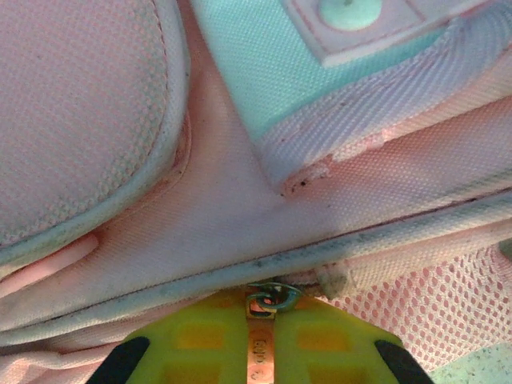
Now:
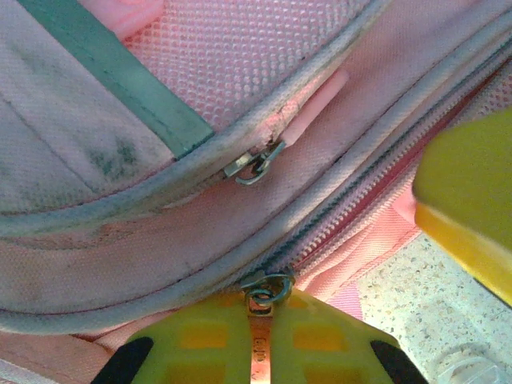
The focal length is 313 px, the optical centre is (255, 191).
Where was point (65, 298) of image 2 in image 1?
out of view
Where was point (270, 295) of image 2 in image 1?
on the gripper
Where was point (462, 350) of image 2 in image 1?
out of view
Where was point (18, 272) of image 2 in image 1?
out of view
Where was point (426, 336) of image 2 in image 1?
out of view
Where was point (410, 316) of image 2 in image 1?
out of view
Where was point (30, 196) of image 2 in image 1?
out of view
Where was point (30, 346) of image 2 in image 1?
out of view
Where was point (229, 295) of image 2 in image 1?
on the gripper
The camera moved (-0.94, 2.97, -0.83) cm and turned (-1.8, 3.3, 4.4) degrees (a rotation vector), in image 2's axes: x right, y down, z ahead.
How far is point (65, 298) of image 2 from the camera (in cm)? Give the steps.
In image 1: out of view, so can't triangulate
Depth by eye ≈ 8.3 cm
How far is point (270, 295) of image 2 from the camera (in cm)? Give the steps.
In image 1: it moves with the camera, so can't triangulate
Depth by eye ≈ 8.1 cm
